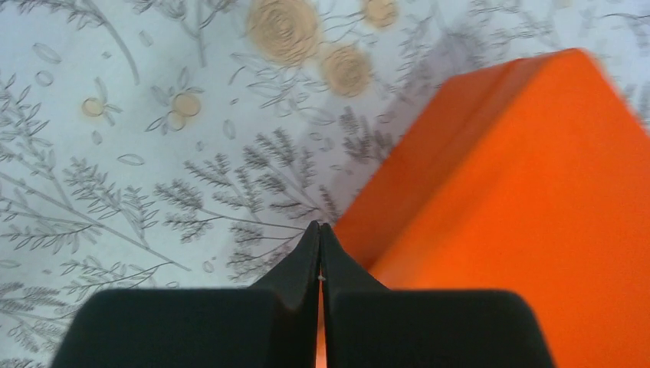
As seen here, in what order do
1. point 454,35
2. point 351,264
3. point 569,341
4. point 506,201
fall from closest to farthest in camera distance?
point 351,264 < point 506,201 < point 569,341 < point 454,35

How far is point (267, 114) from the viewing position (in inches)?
6.99

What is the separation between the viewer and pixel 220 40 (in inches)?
6.54

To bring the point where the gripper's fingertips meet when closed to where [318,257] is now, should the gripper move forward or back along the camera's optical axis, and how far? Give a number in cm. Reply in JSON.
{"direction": "back", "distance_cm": 4.6}

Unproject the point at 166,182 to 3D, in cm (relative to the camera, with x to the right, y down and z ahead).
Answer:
(-8.3, -0.3, 17.0)

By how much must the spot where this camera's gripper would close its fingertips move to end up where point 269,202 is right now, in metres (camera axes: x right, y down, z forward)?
(-0.030, -0.011, 0.036)

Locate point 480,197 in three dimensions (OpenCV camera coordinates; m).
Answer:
(0.065, 0.004, 0.138)

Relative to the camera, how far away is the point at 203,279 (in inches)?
7.19

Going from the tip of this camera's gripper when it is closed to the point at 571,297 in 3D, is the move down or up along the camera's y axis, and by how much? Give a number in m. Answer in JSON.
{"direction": "down", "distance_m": 0.034}

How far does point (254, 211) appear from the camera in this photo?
18.4cm

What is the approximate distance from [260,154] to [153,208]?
0.203ft

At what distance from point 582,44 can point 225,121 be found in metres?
0.241

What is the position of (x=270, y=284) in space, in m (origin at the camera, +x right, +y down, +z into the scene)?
(-0.014, 0.024, 0.080)

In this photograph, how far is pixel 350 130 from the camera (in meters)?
0.190

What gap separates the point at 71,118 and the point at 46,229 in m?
0.056

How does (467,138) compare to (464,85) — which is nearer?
(467,138)

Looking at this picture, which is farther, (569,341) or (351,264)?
(569,341)

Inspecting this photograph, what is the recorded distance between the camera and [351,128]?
190 millimetres

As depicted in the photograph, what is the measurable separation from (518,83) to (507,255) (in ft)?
0.250

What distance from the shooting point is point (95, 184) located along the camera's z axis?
0.162 m

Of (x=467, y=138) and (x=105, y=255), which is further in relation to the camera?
(x=105, y=255)

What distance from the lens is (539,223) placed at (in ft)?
0.475

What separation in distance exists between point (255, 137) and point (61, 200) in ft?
0.325

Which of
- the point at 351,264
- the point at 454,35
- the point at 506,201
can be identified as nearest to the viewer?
the point at 351,264

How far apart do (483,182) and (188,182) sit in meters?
0.143

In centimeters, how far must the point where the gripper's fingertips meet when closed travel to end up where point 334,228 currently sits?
4.6

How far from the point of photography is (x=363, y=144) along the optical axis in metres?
0.194
